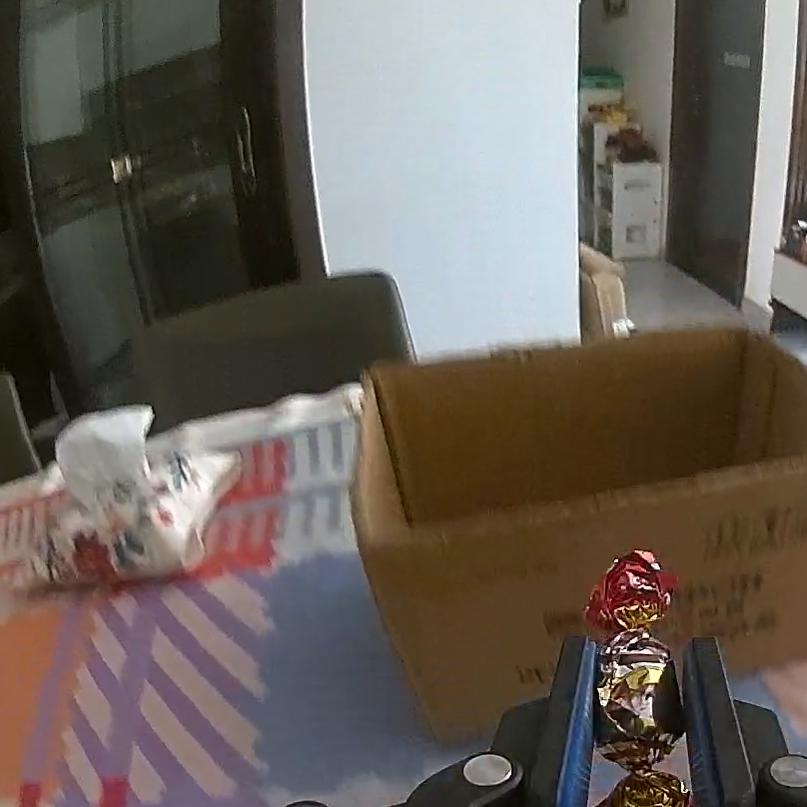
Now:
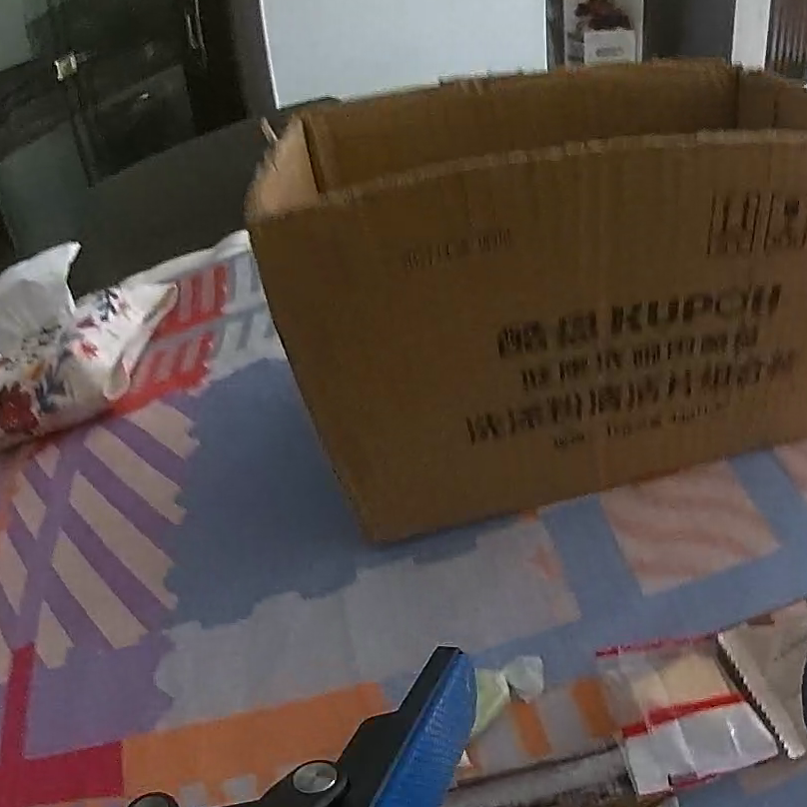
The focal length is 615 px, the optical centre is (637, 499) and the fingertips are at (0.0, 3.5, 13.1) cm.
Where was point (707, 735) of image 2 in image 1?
out of view
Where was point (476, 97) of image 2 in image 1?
[522, 372]
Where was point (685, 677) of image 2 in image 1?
out of view
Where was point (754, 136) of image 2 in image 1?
[743, 474]
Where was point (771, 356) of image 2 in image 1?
[755, 617]
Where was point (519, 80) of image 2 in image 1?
[557, 352]
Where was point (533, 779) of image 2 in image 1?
out of view
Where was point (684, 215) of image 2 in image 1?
[686, 538]
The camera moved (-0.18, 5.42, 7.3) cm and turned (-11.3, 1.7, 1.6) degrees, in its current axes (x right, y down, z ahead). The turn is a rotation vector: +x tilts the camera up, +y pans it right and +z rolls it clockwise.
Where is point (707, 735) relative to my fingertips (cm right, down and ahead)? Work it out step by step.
Match in image 1: out of view, so can't triangulate
Depth by eye ≈ 17.5 cm
Right of the camera ≈ 2.1 cm
Down from the camera ≈ 7.1 cm
From the fingertips = (right, down, depth) − fingertips = (2.1, 7.1, 17.5) − (0.0, 3.5, 13.1) = (2.1, 3.6, 4.4) cm
Is that point where the fingertips would close? no
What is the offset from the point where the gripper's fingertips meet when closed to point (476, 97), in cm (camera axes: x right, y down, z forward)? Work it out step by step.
Match in image 1: (522, 372)
Lens distortion: too large to triangulate
Depth by eye ≈ 23.9 cm
Right of the camera ≈ -7.6 cm
Down from the camera ≈ -19.1 cm
From the fingertips = (right, down, depth) − fingertips = (-7.6, -19.1, 23.9) − (0.0, 3.5, 13.1) = (-7.6, -22.6, 10.8) cm
Is that point where the fingertips would close? no
